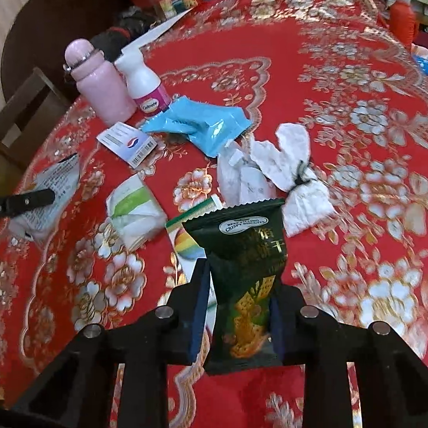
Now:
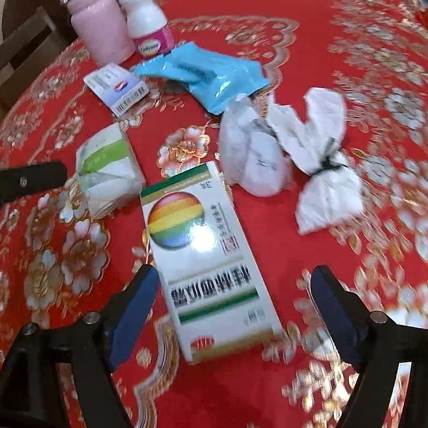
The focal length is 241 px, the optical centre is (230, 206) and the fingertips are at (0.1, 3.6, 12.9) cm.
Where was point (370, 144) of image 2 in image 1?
[339, 156]
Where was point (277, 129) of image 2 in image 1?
[260, 162]
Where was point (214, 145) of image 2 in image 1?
[216, 182]
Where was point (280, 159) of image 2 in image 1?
[265, 184]
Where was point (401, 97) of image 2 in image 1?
[365, 108]
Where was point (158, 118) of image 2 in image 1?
[168, 166]
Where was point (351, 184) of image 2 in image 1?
[320, 192]
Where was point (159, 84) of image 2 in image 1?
[163, 137]
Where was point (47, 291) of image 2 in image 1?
[94, 314]
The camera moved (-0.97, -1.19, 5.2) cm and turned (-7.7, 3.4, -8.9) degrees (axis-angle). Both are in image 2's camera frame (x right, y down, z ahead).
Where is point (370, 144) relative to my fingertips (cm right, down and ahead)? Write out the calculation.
Match in image 1: (339, 156)
Lens distortion: too large to triangulate
Depth by eye ≈ 16.8 cm
Right of the camera ≈ 11.5 cm
Down from the camera ≈ -5.0 cm
Offset = (right, down, depth) − fingertips = (11.5, -5.0, 16.8) − (0.1, 3.6, 12.9) = (11.4, -8.6, 3.9) cm
Between the fingers? no
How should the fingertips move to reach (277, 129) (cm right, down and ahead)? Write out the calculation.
Match in image 1: (260, 162)
Lens distortion: too large to triangulate
Depth by eye ≈ 14.7 cm
Right of the camera ≈ 3.0 cm
Down from the camera ≈ -4.9 cm
Offset = (right, down, depth) − fingertips = (3.0, -4.9, 14.7) − (0.1, 3.6, 12.9) = (2.9, -8.5, 1.8) cm
Between the fingers? no
